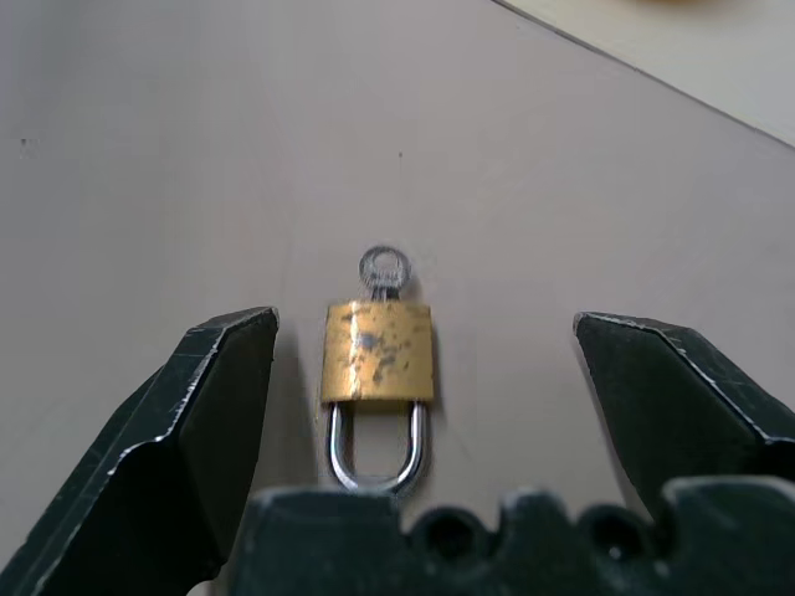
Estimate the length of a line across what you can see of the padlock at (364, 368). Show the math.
True size ≈ 2.2 cm
Edges: (323, 365), (432, 373)
Size in pixels = sqrt((432 - 323)^2 + (373 - 365)^2) = 109 px
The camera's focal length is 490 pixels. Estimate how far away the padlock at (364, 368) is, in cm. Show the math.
Depth = focal length * true size / size in pixels = 490 * 2.2 / 109 = 9.9 cm
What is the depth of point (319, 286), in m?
0.112
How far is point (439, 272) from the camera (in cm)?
11.5
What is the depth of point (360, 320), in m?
0.100
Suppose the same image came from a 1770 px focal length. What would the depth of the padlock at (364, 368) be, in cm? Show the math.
Depth = focal length * true size / size in pixels = 1770 * 2.2 / 109 = 35.7 cm
